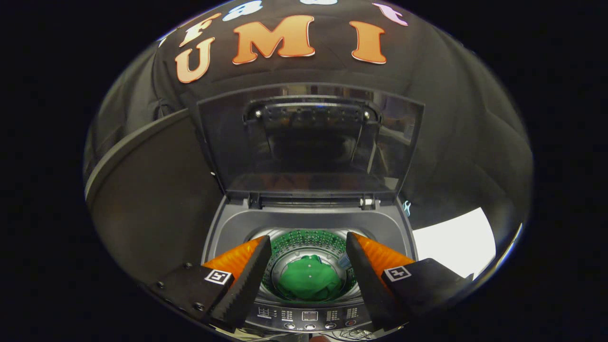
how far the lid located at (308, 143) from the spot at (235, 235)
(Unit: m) 0.261 meters
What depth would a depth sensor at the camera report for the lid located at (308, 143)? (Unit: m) 0.244 meters
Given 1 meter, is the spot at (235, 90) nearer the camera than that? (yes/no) Yes
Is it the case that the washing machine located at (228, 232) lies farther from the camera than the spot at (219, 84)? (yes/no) No
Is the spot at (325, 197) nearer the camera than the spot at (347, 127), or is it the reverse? The spot at (347, 127)
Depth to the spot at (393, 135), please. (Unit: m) 0.235 meters
